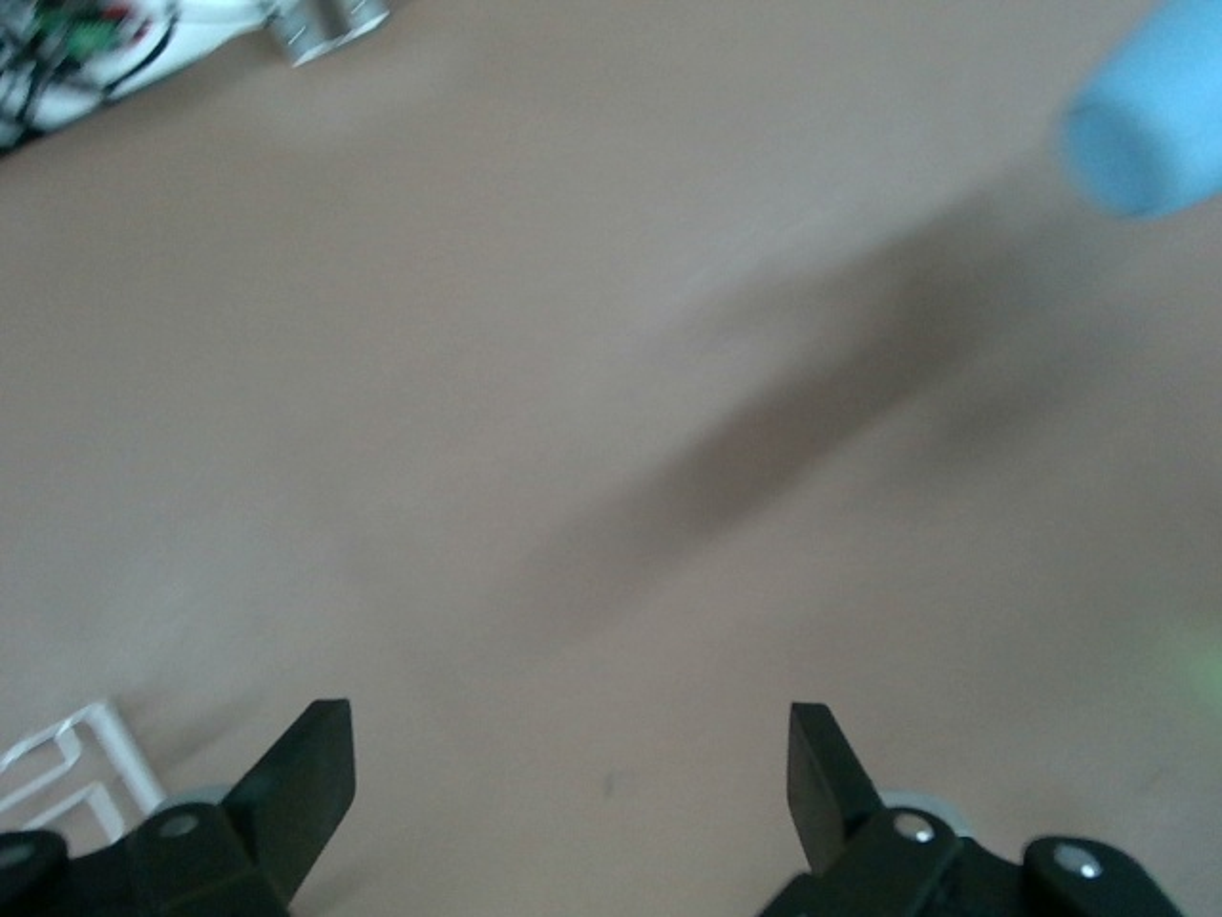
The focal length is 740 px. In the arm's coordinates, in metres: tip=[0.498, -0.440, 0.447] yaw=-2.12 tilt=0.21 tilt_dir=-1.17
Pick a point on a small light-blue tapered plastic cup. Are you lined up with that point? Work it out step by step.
Small light-blue tapered plastic cup: at (1142, 125)
Where the gripper would land: (538, 589)
Error right in the picture ≈ 0.298 m
Error up in the picture ≈ 0.245 m
Picture right, in the arm's axes = (cos(yaw), sin(yaw)) = (cos(-2.12), sin(-2.12)) = (-0.522, -0.853)
Picture up, in the arm's axes = (-sin(yaw), cos(yaw)) = (0.853, -0.522)
Move = error right * picture right + error up * picture up = 0.298 * (-0.522, -0.853) + 0.245 * (0.853, -0.522) = (0.053, -0.382) m
Target = tip + move = (0.498, -0.440) + (0.053, -0.382) = (0.551, -0.822) m
Distance to move = sqrt(0.053^2 + (-0.382)^2) = 0.386 m
Lined up (within 0.02 m)? 0.386 >= 0.02, so no
